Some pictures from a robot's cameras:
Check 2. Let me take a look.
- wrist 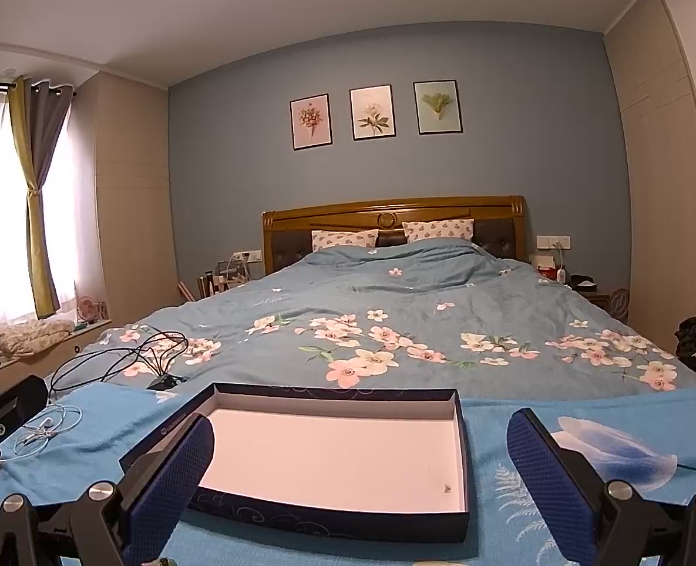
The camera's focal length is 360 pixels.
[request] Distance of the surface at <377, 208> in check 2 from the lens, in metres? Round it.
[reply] 2.4 m.
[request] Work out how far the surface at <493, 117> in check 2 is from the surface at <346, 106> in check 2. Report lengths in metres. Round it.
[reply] 1.0 m.
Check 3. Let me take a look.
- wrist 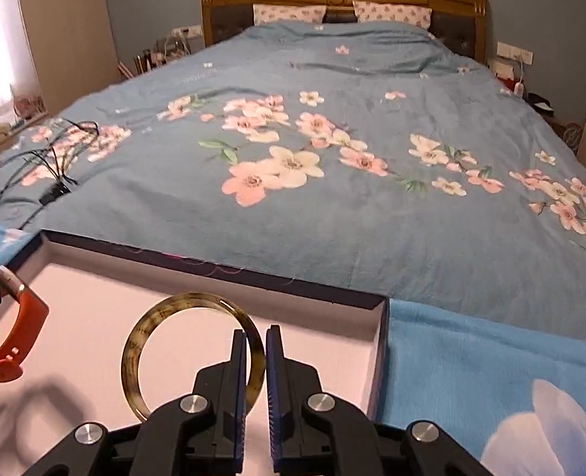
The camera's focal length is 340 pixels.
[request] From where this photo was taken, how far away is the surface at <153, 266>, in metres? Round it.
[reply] 0.2 m.
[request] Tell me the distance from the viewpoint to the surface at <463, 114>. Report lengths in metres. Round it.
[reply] 0.8 m.
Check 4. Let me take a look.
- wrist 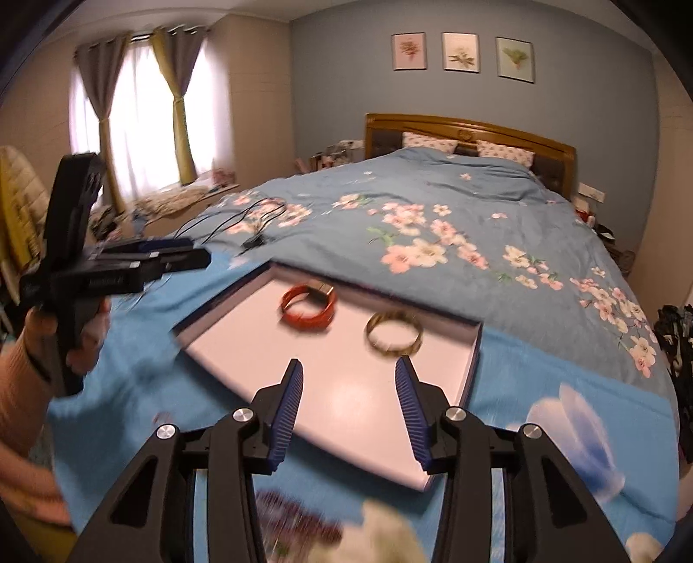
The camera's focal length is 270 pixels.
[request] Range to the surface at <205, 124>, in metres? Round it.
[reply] 1.9 m.
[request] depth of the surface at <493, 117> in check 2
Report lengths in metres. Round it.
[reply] 2.1 m.
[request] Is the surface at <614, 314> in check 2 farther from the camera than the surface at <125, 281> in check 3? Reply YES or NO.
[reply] YES.
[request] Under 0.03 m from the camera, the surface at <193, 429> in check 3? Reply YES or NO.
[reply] NO.
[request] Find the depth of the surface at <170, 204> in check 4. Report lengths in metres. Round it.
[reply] 1.7 m.
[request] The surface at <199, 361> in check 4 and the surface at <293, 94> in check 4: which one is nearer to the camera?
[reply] The surface at <199, 361> in check 4.
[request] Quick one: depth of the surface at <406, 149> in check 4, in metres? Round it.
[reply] 1.7 m.
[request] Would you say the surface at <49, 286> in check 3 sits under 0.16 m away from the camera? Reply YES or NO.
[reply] NO.
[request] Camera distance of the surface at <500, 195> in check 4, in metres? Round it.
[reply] 1.2 m.
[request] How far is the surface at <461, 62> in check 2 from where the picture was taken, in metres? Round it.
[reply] 2.1 m.
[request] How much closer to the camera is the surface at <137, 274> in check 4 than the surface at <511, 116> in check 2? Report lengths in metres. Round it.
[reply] 2.0 m.
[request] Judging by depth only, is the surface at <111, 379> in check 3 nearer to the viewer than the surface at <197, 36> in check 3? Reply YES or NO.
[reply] YES.
